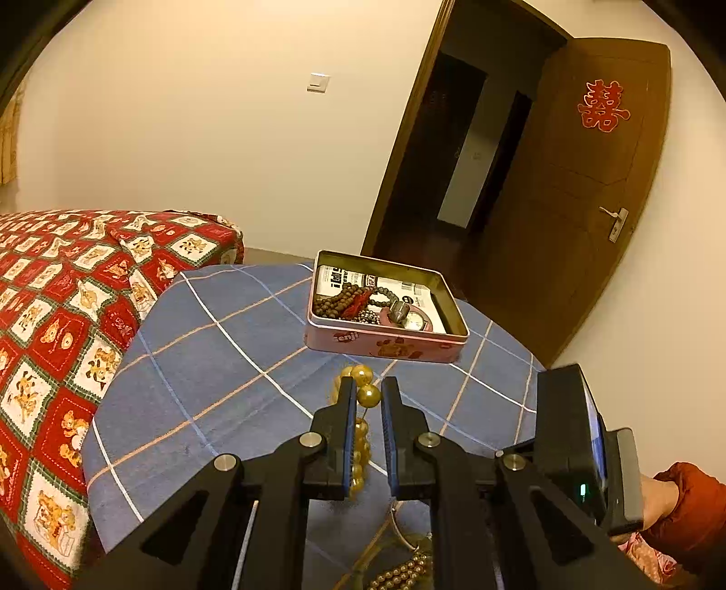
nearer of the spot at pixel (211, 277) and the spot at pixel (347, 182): spot at pixel (211, 277)
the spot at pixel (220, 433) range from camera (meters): 0.195
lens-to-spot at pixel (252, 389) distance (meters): 0.242
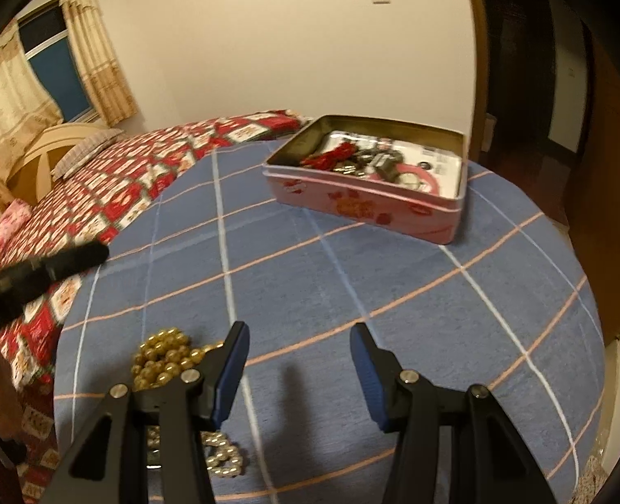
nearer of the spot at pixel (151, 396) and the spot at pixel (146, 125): spot at pixel (151, 396)
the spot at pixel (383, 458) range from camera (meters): 0.098
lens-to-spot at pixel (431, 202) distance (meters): 0.175
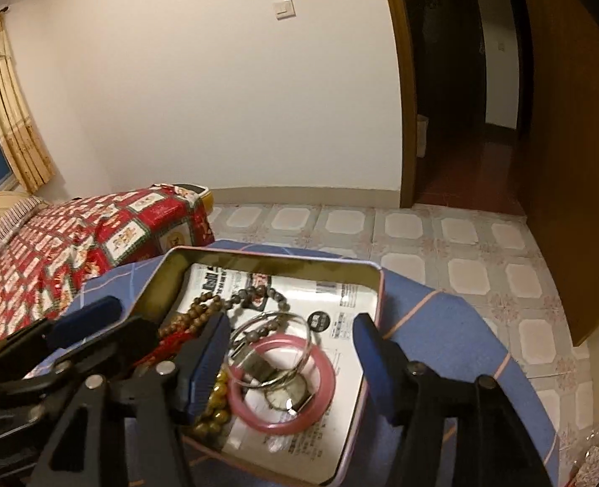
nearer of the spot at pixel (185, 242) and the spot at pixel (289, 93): spot at pixel (185, 242)
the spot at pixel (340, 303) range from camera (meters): 0.200
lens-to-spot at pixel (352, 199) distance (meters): 1.346
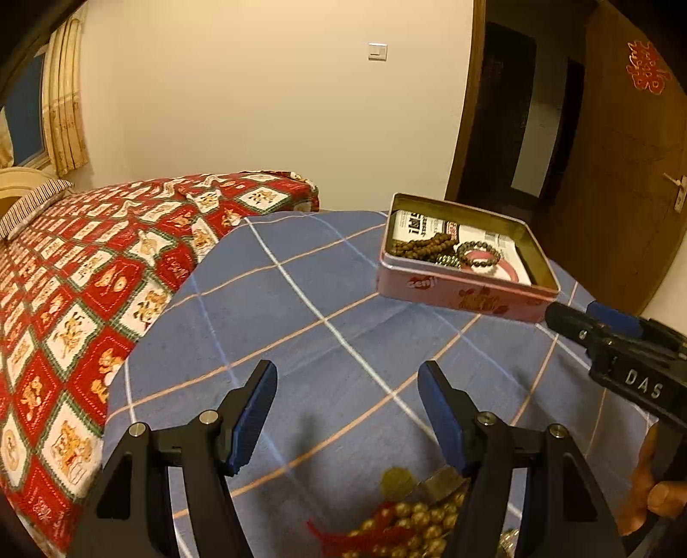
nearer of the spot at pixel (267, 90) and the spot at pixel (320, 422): spot at pixel (320, 422)
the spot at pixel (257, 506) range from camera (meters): 0.113
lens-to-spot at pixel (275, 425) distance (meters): 0.156
